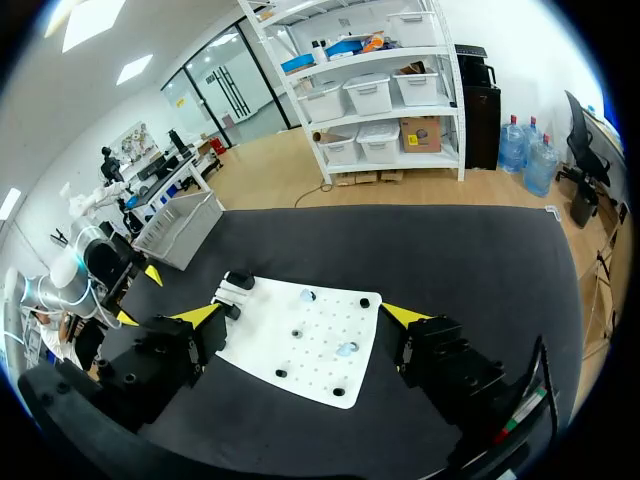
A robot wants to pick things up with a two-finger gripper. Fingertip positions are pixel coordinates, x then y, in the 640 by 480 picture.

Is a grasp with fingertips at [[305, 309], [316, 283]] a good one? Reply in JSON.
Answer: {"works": true}

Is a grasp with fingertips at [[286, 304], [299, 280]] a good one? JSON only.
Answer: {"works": false, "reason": "misses"}

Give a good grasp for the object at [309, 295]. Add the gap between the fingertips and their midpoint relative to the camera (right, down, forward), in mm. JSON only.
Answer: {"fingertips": [[299, 290], [320, 299]], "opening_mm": 39, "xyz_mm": [3, 90, 302]}

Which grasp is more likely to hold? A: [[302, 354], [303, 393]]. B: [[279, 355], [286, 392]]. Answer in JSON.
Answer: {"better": "B", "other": "misses"}

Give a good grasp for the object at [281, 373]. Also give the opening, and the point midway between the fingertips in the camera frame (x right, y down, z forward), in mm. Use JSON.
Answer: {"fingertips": [[282, 385], [284, 363]], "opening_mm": 32, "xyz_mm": [-31, 184, 231]}

